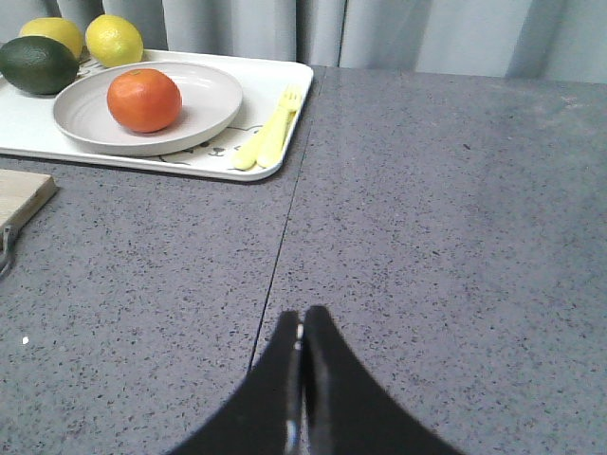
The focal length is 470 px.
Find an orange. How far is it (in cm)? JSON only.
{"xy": [144, 97], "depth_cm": 46.1}
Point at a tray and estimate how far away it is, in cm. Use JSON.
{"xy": [30, 133], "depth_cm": 50.3}
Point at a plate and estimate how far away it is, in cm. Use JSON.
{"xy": [211, 94], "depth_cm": 57.1}
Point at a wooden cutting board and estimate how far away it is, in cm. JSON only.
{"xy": [26, 191], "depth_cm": 39.9}
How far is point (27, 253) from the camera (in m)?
0.365
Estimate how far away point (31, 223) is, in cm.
39.2
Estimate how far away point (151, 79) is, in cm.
47.0
